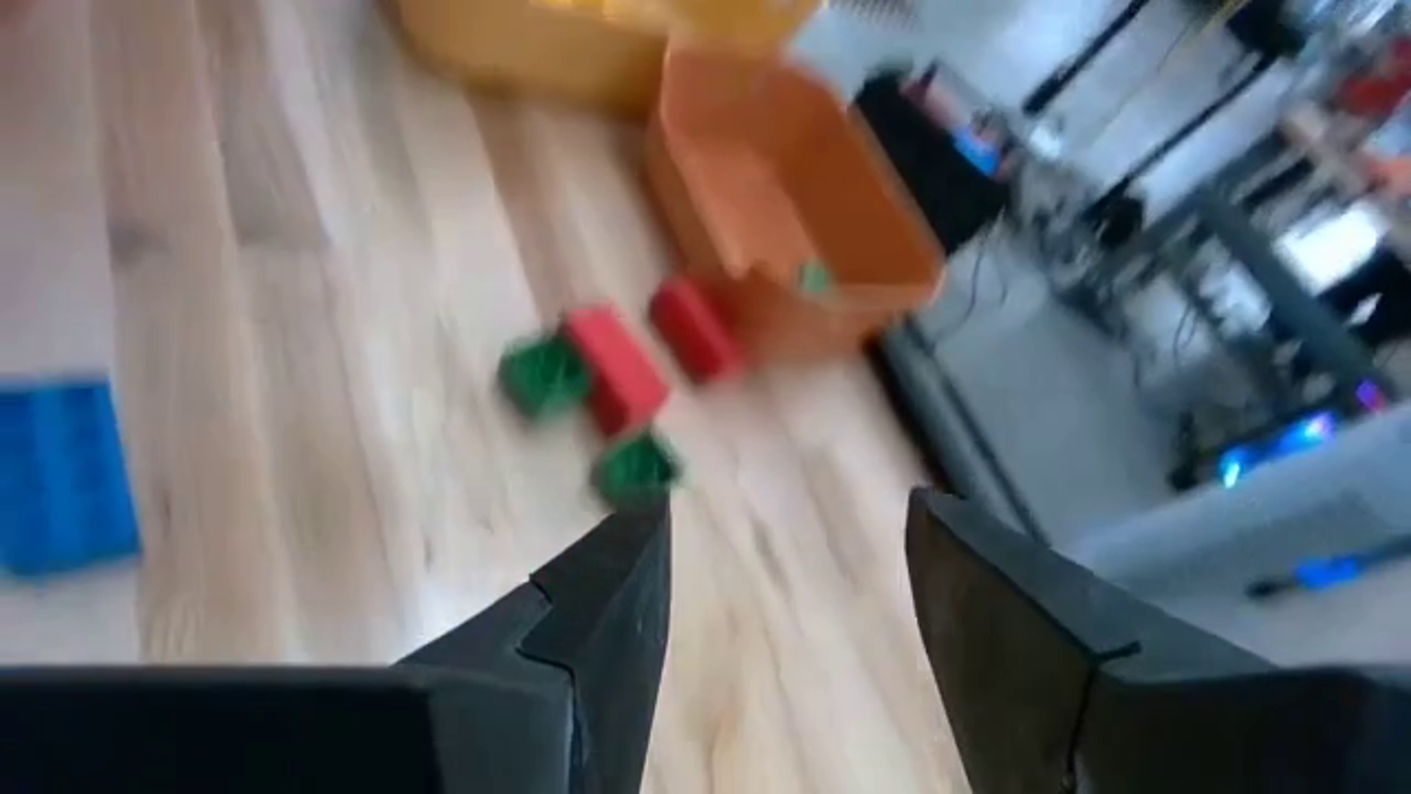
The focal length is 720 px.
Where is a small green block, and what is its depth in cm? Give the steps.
Position in the image: (545, 378)
Edges: (507, 394), (580, 358)
Apparent span = √((580 - 507)² + (394 - 358)²) = 81 px
Real span ≈ 3.9 cm
Depth = focal length · real span / apparent span = 720 · 3.9 / 81 = 34.7 cm
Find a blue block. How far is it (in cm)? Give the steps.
Position in the image: (67, 495)
Edges: (70, 382), (70, 570)
Apparent span = 570 - 382 = 188 px
Real span ≈ 6.3 cm
Depth = focal length · real span / apparent span = 720 · 6.3 / 188 = 24.1 cm
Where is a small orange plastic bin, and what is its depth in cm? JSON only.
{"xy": [746, 221], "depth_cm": 50.4}
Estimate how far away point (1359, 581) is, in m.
2.133
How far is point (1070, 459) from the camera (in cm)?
221.5
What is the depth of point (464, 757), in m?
0.044
